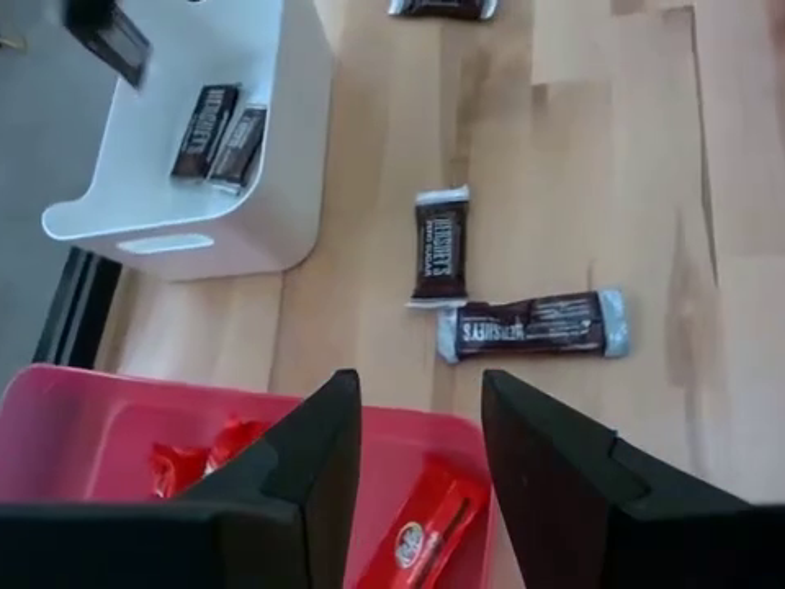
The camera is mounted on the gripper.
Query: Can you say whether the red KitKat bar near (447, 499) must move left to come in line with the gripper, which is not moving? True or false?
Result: True.
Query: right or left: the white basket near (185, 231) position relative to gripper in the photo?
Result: Left.
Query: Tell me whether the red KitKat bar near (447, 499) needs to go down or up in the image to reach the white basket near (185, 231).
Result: Up.
